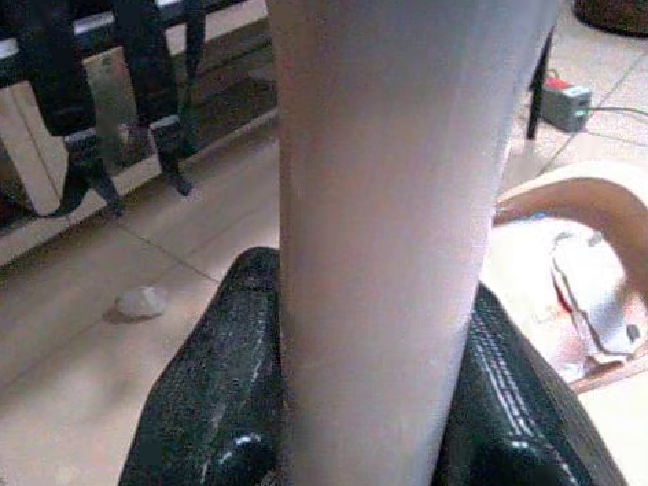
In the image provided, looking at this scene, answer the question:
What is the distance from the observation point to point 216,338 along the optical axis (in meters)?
0.066

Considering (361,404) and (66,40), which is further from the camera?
(66,40)

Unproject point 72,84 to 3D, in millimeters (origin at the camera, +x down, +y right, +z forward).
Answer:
(-123, -195, 421)

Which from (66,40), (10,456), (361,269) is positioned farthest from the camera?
(10,456)

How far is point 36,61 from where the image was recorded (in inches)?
15.61

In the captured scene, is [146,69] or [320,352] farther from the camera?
[146,69]

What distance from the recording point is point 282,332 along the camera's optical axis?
67 millimetres

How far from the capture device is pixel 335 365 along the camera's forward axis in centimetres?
6.1

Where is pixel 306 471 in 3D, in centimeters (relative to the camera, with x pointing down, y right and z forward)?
(2.8, -0.2, 7.0)

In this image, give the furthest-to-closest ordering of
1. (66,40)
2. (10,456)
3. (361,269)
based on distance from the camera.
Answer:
(10,456), (66,40), (361,269)

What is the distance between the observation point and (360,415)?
6.3 centimetres

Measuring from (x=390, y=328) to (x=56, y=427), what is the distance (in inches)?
40.04

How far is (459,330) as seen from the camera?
62 mm

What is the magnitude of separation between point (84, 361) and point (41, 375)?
0.077 metres

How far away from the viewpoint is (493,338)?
6.7cm

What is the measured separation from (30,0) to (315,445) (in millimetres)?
422

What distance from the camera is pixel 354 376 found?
6.1cm

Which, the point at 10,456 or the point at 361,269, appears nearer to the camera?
the point at 361,269

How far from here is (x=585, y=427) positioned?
6.1 cm

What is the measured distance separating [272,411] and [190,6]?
55.6cm

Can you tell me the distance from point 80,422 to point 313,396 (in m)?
0.989

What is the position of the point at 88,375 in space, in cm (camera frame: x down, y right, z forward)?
(23.8, -42.3, 99.6)
